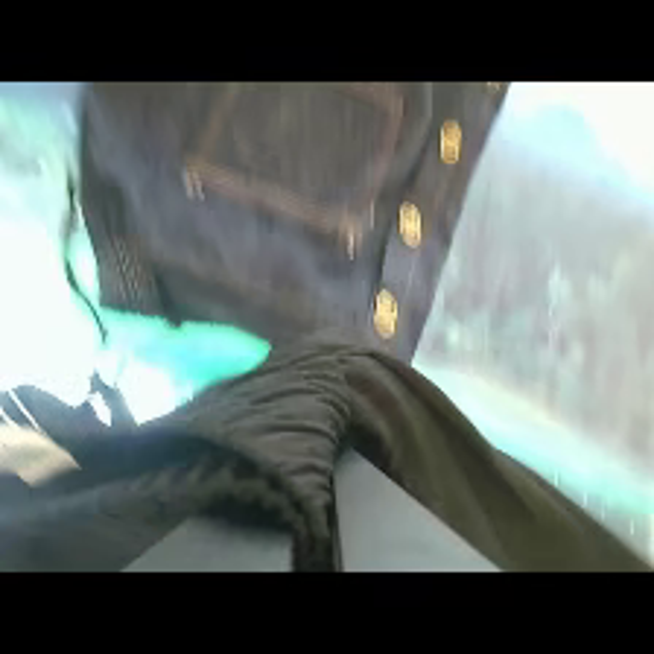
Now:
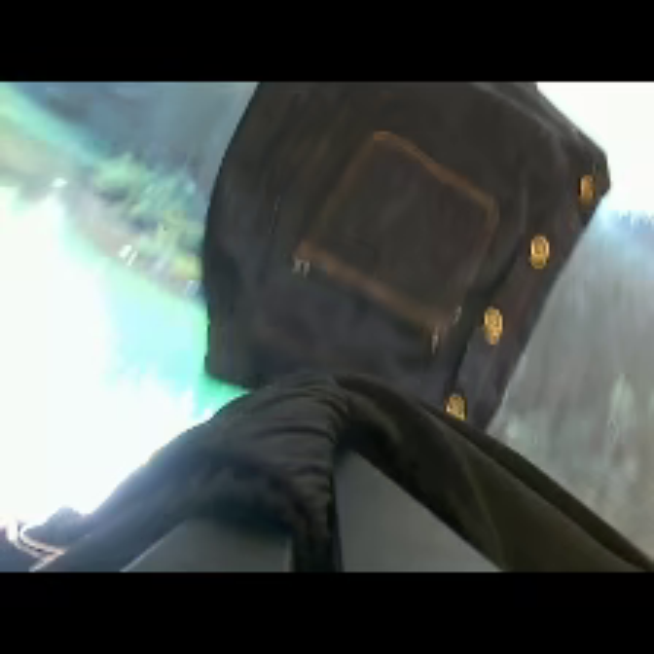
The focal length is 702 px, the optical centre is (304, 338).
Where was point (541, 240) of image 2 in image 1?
[452, 125]
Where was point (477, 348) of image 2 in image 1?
[398, 248]
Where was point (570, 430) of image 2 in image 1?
[510, 325]
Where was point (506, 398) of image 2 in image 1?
[438, 300]
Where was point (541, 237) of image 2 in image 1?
[452, 122]
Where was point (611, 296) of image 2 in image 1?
[535, 181]
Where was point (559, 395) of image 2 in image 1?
[493, 290]
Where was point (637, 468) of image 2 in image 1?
[585, 354]
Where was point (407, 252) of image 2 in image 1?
[308, 157]
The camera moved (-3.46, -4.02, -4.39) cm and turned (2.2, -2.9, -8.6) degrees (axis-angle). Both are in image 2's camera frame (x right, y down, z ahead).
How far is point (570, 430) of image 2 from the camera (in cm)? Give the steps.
Match in image 1: (510, 325)
Lens distortion: small
With the camera's turn undone = (510, 325) rotated by (-2.2, 2.9, 8.6) degrees = (547, 386)
Parallax in y = 386 - 430 = -44 px
Pixels from centre = 386 - 338 = 48 px
Depth = (focal length × move down - pixels from centre × move ahead) / parallax = (702 × (-4.02) - 48 × (-4.39)) / (-44) = (-2822.04 - (-210.72)) / (-44) = -2611.32 / (-44) = 59.3 cm
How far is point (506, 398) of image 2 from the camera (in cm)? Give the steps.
Match in image 1: (438, 300)
Lens distortion: small
With the camera's turn undone = (438, 300) rotated by (-2.2, 2.9, 8.6) degrees = (477, 350)
Parallax in y = 350 - 398 = -48 px
Pixels from centre = 350 - 338 = 12 px
Depth = (focal length × move down - pixels from centre × move ahead) / parallax = (702 × (-4.02) - 12 × (-4.39)) / (-48) = (-2822.04 - (-52.68)) / (-48) = -2769.36 / (-48) = 57.7 cm
